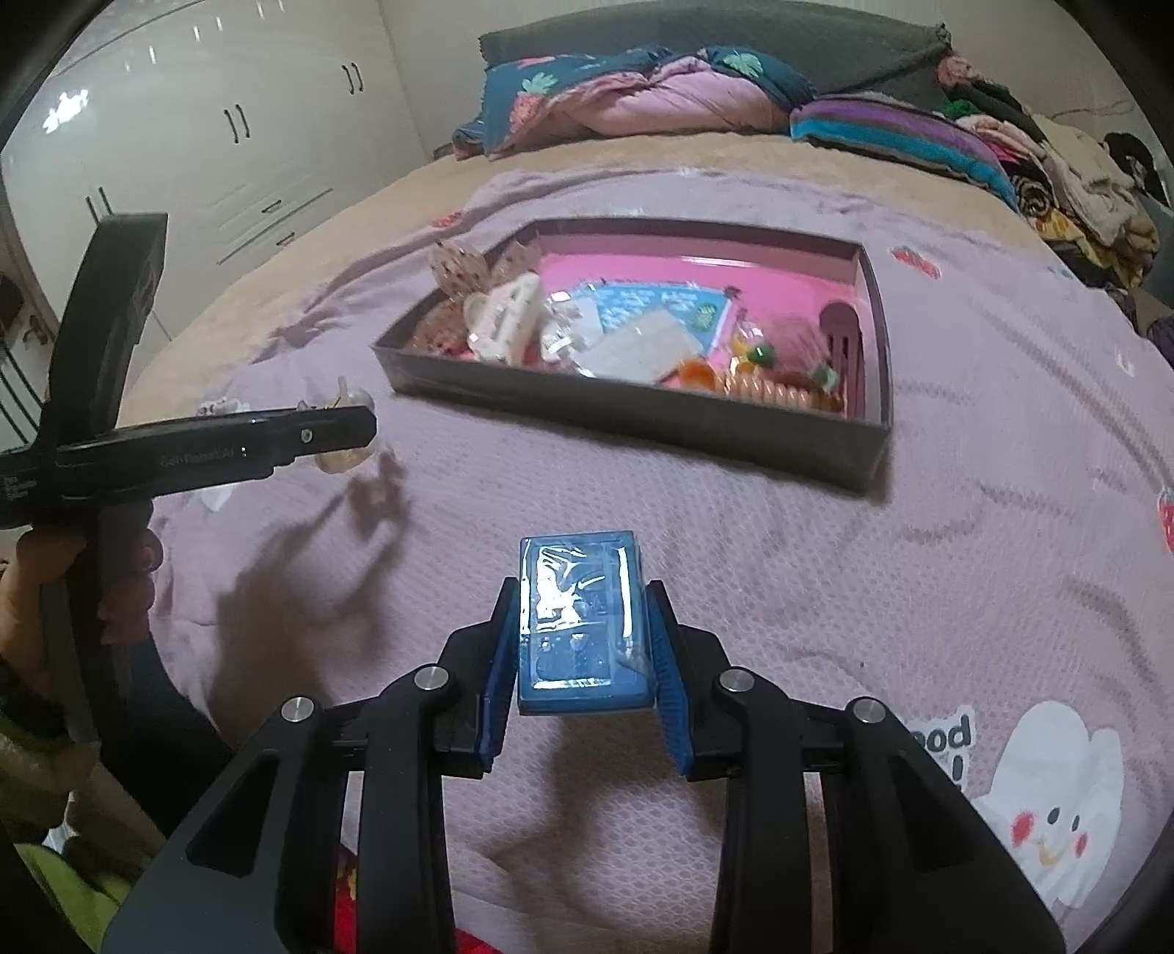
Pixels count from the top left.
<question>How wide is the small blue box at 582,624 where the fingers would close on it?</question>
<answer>roughly 3 centimetres</answer>
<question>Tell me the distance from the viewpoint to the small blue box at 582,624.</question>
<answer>It's roughly 10 centimetres from the lens.</answer>
